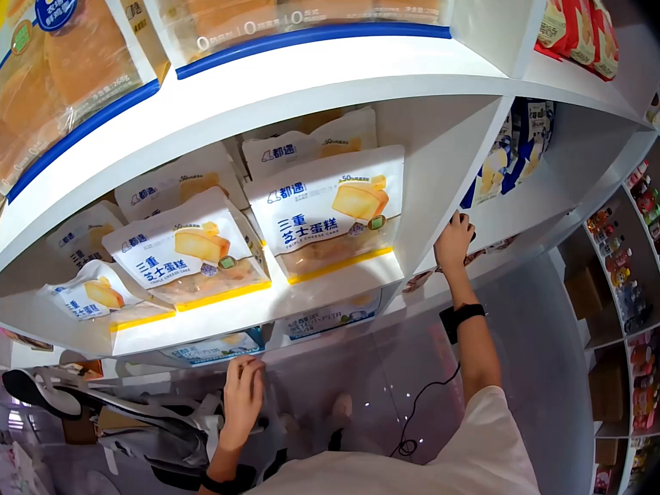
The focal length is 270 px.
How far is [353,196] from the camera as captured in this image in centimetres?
37.4

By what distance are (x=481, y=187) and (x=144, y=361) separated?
1.177 m

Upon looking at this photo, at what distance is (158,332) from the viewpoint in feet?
1.511

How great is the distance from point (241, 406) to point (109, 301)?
0.300 m

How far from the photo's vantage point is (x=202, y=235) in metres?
0.353

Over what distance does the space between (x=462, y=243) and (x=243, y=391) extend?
18.72 inches

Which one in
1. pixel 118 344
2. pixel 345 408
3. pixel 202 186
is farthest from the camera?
pixel 345 408

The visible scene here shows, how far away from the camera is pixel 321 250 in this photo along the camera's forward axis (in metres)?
0.457

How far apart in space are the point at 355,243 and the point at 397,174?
0.152 meters

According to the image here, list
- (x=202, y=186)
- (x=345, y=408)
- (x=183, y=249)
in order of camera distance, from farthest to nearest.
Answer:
(x=345, y=408)
(x=202, y=186)
(x=183, y=249)

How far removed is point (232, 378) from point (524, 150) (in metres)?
0.769

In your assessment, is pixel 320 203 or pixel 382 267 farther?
pixel 382 267

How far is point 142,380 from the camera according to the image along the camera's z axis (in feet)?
3.819

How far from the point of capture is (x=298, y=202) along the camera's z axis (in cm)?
35.7

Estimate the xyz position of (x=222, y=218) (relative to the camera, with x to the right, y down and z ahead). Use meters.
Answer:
(-0.145, -0.039, 0.336)

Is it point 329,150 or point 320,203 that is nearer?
point 320,203

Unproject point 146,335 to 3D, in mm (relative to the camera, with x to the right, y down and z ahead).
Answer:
(-401, 193, 458)

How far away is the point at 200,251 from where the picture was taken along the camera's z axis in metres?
0.371

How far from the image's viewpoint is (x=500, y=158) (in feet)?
1.564

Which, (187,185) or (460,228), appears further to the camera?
(460,228)

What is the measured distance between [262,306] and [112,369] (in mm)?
970

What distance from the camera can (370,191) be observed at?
37.3 cm

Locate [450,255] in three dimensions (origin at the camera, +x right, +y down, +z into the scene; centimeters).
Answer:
(23.2, 1.4, 47.3)
